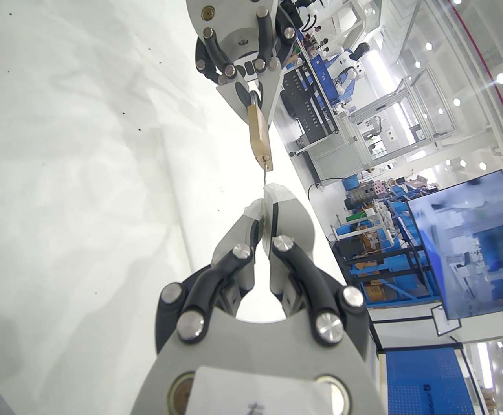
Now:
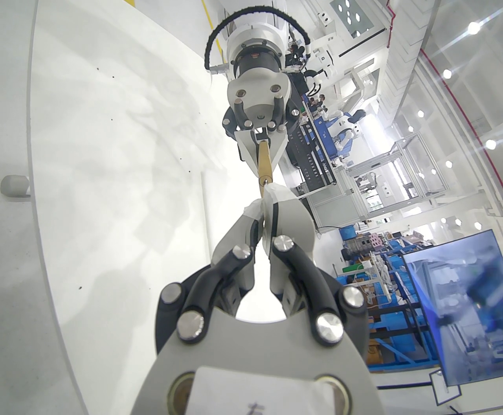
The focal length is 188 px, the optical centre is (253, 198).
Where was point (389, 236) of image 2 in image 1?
[392, 182]
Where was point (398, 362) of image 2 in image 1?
[400, 298]
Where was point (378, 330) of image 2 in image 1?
[381, 272]
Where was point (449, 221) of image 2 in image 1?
[454, 163]
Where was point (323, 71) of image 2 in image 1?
[318, 0]
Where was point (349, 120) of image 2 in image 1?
[350, 57]
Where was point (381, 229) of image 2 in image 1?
[384, 176]
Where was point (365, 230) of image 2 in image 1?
[368, 179]
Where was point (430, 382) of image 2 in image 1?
[432, 316]
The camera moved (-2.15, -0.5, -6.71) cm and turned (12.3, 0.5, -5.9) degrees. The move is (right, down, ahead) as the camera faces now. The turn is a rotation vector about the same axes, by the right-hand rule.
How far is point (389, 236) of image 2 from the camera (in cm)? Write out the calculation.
In image 1: (392, 182)
Lens distortion: small
Without the rotation = (392, 182) rotated by (-12.3, -0.5, 5.9) degrees = (390, 237)
Disparity in x = 390 - 389 = 1 px, too small to triangulate
Estimated depth ≈ 512.6 cm
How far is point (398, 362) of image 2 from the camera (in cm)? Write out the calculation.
In image 1: (400, 298)
Lens distortion: too large to triangulate
Estimated depth ≈ 228.7 cm
